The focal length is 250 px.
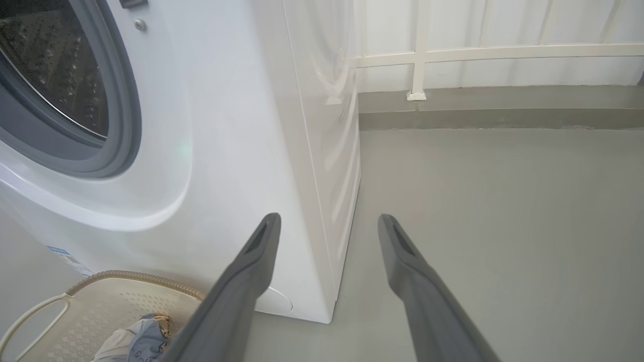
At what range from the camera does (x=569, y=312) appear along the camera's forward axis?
38.3 cm

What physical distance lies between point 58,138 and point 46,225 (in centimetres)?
18.1

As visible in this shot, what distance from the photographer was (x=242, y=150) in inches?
8.18

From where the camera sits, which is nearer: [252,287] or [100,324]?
[252,287]

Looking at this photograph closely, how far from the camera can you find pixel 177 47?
17.0 centimetres

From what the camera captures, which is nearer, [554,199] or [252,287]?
[252,287]

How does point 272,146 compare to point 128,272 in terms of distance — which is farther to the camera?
point 128,272

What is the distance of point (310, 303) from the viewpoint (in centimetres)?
36.8

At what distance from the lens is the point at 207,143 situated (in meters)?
0.212

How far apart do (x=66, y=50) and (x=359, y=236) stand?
704 millimetres

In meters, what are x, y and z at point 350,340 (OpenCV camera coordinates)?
(0.048, 0.229, 0.403)

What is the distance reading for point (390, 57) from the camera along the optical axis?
922 millimetres

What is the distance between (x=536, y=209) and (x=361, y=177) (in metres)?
0.428

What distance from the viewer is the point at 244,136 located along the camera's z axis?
19.9cm

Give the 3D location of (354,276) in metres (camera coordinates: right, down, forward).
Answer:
(0.065, 0.151, 0.489)

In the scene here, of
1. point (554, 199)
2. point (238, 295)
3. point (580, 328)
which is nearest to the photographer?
point (238, 295)

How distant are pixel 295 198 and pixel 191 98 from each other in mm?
115

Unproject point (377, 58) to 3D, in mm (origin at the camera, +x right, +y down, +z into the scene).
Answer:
(212, -547, 940)

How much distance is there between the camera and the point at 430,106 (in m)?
0.910

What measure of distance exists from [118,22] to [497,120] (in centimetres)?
101.9

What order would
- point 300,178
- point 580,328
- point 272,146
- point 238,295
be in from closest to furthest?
point 238,295
point 272,146
point 300,178
point 580,328

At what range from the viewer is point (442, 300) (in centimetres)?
6.8

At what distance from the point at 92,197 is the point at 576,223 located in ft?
2.924
